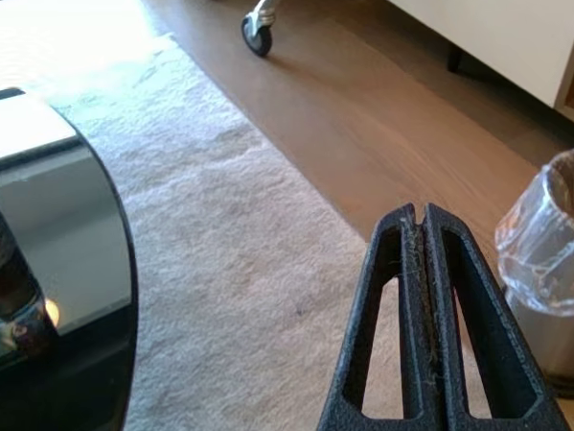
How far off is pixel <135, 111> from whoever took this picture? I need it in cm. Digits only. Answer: 144.1
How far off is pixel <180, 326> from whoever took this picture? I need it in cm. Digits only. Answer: 100.3
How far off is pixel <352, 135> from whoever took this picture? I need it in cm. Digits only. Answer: 136.8
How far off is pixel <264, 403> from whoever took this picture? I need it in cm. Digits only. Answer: 89.5
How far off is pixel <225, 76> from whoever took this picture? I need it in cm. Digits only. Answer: 155.2
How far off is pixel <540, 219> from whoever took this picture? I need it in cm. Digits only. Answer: 72.2
